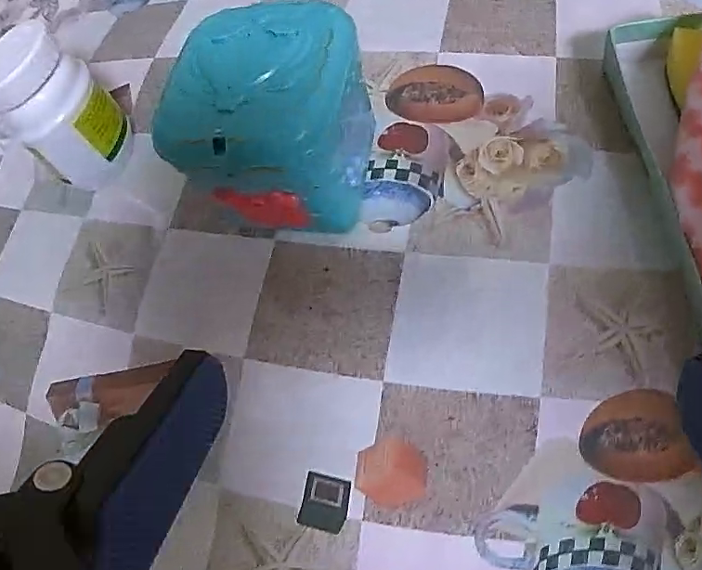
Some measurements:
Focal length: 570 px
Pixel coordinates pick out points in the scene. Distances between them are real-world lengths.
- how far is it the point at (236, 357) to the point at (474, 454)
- 0.116 m
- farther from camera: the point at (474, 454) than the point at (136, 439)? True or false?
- true
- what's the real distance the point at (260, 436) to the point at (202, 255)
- 0.098 m
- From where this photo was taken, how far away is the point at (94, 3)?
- 0.413 m
